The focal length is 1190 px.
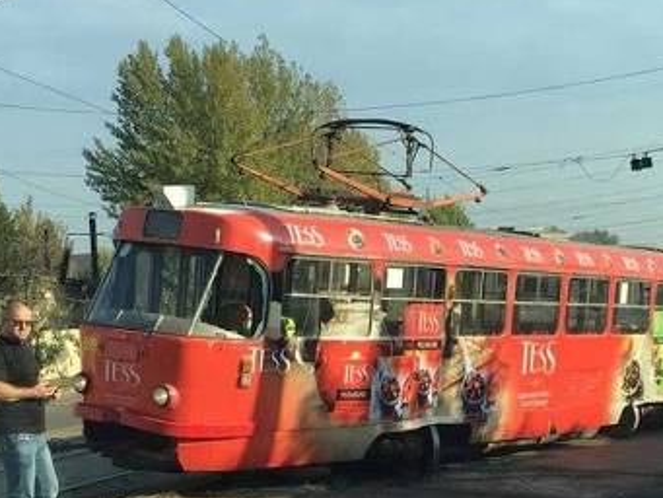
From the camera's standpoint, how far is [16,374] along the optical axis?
7.85m

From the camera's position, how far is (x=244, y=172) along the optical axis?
1475 cm

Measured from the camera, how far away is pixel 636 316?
17635mm

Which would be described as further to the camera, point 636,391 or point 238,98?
point 238,98

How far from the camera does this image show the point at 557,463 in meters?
13.4

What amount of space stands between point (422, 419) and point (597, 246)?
5690mm

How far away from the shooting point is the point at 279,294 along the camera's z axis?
35.3 ft

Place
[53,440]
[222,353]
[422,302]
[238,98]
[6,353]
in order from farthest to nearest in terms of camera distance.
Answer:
[238,98] → [53,440] → [422,302] → [222,353] → [6,353]

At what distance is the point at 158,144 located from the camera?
4000 cm

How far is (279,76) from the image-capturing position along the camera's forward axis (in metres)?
43.4

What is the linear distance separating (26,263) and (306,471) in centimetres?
3705

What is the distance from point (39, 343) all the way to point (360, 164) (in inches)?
462

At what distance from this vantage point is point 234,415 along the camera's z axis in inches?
410

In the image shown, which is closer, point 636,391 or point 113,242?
point 113,242

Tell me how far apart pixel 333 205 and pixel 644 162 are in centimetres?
2917

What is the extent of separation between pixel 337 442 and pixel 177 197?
281cm

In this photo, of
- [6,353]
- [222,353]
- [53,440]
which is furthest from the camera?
[53,440]

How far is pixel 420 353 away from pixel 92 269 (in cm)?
411

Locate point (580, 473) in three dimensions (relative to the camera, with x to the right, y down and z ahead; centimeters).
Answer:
(251, 227, 1229)

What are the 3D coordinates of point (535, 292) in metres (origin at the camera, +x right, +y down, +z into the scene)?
(2.47, 0.53, 14.66)

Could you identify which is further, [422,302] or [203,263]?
[422,302]

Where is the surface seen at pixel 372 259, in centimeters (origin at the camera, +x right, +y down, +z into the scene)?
(40, 11, 1183)

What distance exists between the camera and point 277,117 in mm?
43399
